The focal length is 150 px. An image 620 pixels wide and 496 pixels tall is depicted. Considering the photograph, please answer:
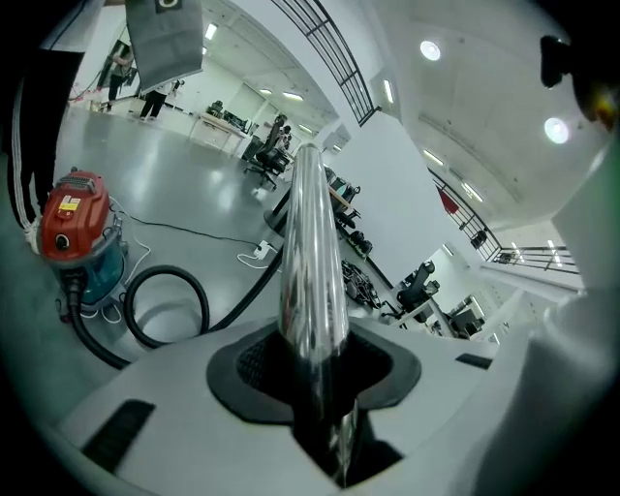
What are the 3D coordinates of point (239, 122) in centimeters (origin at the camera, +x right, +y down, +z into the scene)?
(-331.1, -578.9, 536.3)

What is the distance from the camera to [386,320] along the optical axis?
1952 millimetres

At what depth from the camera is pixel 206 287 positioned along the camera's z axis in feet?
2.319

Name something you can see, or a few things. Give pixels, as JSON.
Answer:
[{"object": "wand", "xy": [311, 271]}]

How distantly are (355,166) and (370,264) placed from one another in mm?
2861

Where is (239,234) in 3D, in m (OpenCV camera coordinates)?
(-0.608, -0.082, 1.204)

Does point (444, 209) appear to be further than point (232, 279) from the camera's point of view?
Yes

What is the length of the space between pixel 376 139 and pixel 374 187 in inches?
60.48

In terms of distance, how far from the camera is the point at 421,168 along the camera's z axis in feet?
9.801

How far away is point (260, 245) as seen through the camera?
1258 mm

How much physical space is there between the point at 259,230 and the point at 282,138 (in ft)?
11.074

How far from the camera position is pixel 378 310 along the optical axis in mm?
2013

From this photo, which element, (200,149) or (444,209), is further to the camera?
(444,209)

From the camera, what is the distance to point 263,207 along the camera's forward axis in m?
1.891

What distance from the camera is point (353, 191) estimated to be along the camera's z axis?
3313 mm

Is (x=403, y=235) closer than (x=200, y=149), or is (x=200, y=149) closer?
(x=200, y=149)

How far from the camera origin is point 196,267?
73.3 cm

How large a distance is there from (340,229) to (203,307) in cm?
364.1
